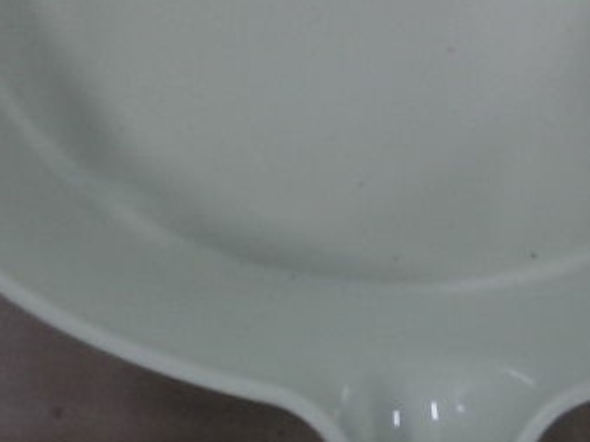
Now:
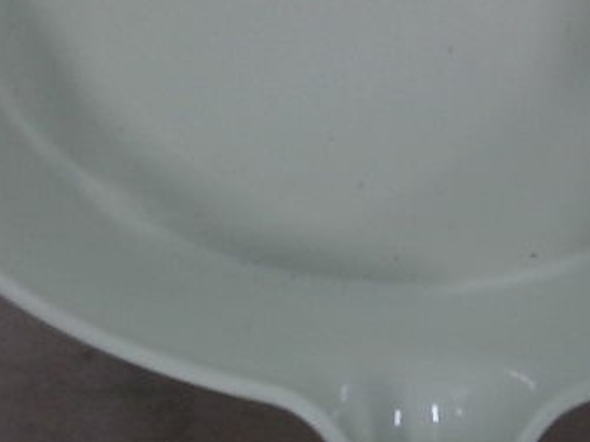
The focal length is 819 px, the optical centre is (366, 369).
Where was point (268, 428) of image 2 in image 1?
hidden
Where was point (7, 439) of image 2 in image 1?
hidden
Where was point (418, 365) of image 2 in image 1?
moved
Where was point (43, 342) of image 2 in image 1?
hidden
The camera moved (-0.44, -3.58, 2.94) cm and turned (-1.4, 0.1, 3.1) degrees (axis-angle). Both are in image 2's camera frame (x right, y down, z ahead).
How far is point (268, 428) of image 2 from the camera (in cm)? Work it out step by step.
Match in image 1: hidden, so can't triangulate
Estimated depth ≈ 21.3 cm
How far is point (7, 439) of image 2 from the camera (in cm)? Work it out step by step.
Match in image 1: hidden, so can't triangulate
Estimated depth ≈ 21.0 cm
